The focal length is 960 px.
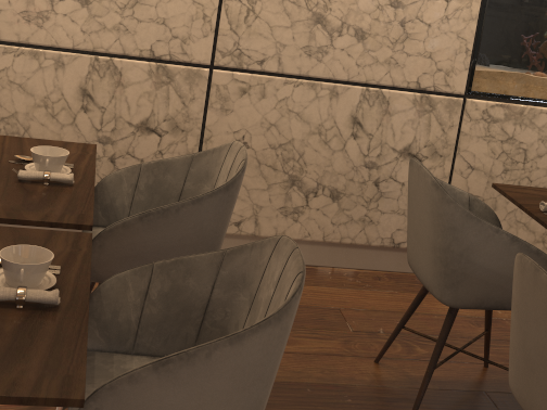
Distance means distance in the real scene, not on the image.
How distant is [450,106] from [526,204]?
3.52ft

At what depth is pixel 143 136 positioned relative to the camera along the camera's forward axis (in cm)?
441

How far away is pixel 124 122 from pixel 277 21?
836mm

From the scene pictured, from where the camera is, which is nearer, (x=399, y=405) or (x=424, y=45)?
(x=399, y=405)

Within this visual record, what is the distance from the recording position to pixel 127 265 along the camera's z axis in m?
3.06

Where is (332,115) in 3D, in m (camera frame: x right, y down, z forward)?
(0.28, -0.42, 4.53)

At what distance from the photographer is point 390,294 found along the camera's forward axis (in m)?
4.57

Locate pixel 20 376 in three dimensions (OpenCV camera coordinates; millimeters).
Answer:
(-480, 321, 1895)

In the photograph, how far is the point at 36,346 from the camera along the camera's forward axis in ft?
6.63

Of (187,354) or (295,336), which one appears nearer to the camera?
(187,354)

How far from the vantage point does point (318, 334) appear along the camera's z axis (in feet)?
13.2

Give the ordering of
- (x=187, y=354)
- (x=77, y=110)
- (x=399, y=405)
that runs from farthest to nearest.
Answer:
(x=77, y=110), (x=399, y=405), (x=187, y=354)

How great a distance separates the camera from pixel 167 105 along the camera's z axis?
173 inches

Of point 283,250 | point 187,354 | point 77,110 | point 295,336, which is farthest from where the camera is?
point 77,110

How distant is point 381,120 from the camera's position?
4583 millimetres

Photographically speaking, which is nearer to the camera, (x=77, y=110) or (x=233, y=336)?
(x=233, y=336)

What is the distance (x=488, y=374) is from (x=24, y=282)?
2.23 metres

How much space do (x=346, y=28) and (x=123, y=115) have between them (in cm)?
111

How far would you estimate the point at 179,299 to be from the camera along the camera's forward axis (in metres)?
2.59

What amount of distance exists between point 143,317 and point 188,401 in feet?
1.59

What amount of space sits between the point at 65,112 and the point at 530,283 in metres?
2.47

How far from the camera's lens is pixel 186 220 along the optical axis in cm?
304

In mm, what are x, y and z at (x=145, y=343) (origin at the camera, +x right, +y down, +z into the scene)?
(-333, 357, 2601)
